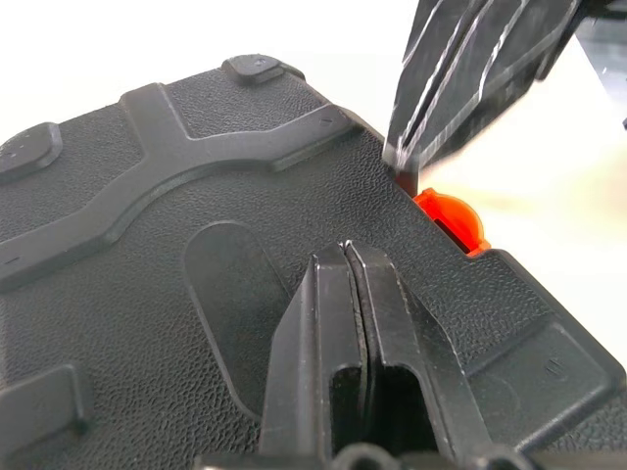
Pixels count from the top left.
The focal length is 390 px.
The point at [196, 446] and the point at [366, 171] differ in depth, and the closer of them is the point at [196, 446].
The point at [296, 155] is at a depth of 11.7 cm.
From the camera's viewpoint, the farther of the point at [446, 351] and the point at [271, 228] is the point at [271, 228].
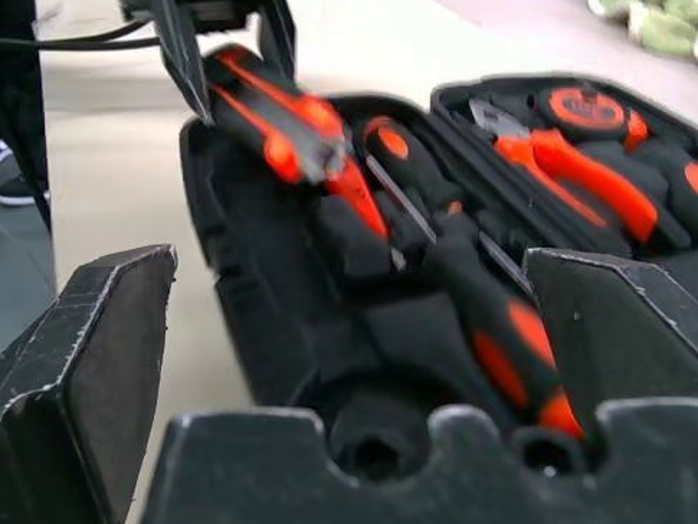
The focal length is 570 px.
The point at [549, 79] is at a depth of 38.3 cm.
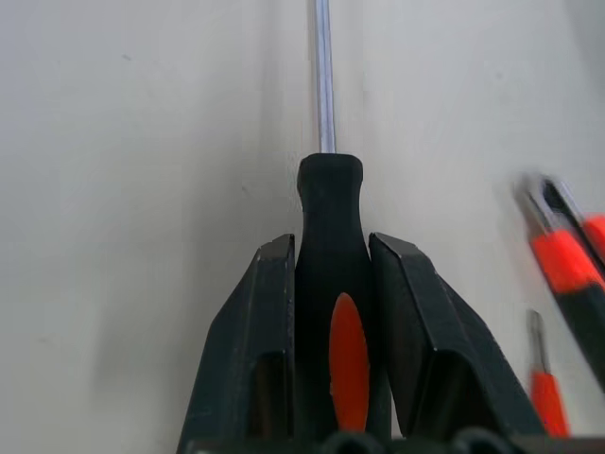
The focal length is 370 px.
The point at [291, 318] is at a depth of 6.6 cm.
